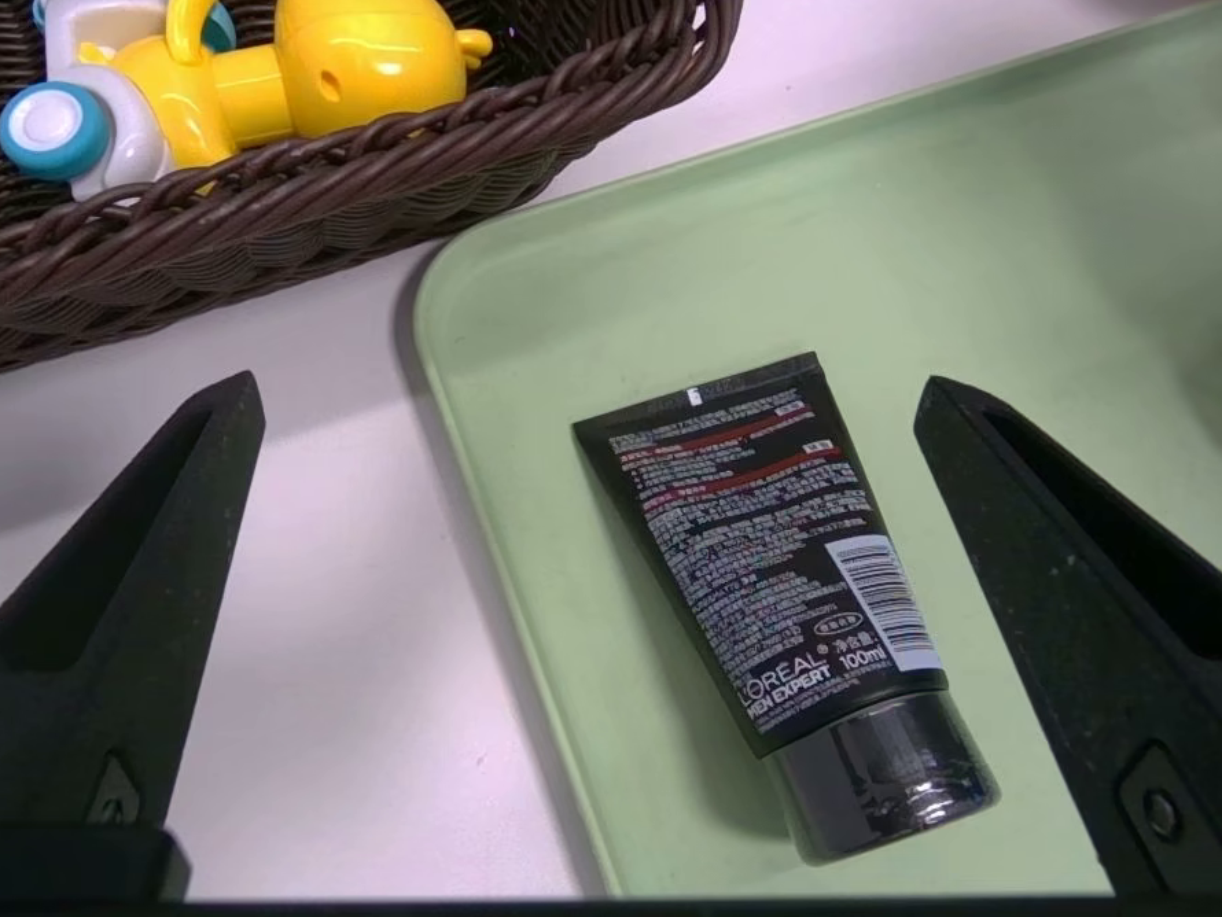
Prompt: Sweeping your eyes across from the right edge, would the yellow duck toy be seen after or before the midpoint?
Response: after

Prompt: Which of the black squeeze tube or the yellow duck toy does not have the other one to its right, from the camera's view?
Response: the black squeeze tube

Prompt: The green tray located at (1030, 232) would end up on which side, right or left, if the picture were turned through 180°?
Response: left

